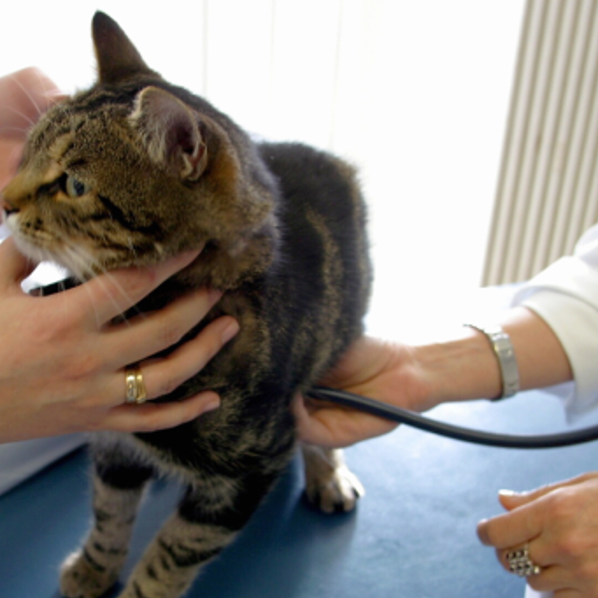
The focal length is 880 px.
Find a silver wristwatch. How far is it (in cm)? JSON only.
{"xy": [502, 358], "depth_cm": 63.8}
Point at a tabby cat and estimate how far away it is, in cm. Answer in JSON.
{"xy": [251, 255], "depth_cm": 48.4}
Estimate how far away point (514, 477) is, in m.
0.711
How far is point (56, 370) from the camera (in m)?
0.441
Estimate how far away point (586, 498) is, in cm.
49.2
